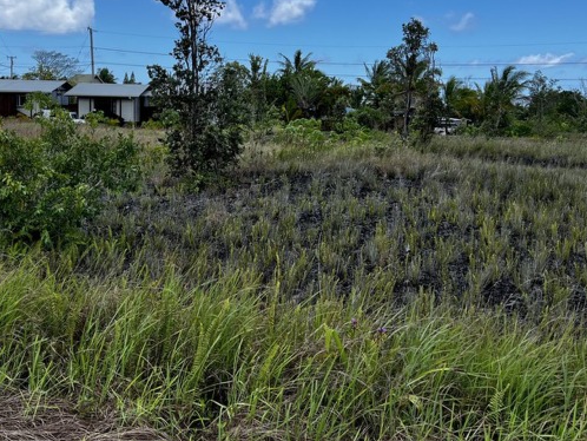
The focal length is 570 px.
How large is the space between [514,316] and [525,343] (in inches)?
47.1

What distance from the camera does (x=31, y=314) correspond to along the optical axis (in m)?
3.15

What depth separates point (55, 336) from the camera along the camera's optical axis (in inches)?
121

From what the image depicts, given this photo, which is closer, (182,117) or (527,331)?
(527,331)

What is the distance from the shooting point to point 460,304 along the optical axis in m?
4.57

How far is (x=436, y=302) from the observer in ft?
15.6

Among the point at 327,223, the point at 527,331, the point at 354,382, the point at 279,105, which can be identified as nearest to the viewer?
the point at 354,382

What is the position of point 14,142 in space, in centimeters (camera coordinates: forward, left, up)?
(547, 280, 78)

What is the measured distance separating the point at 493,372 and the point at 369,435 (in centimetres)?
72

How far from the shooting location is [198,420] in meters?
2.55

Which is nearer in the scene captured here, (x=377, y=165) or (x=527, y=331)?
(x=527, y=331)

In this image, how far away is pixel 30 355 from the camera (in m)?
2.96

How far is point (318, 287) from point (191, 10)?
571 centimetres

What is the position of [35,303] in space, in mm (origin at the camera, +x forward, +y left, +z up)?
(3245, 1490, -480)

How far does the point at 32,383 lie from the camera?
2.66 m

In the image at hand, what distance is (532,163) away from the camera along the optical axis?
41.9ft

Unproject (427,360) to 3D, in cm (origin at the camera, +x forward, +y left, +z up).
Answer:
(290, -63, -66)

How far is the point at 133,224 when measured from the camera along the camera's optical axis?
6.32 meters

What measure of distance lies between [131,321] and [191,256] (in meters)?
2.39

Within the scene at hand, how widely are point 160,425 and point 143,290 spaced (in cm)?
112

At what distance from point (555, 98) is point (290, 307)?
45.1 metres

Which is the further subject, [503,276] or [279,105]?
[279,105]

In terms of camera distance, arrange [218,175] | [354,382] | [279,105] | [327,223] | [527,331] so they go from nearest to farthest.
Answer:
[354,382], [527,331], [327,223], [218,175], [279,105]
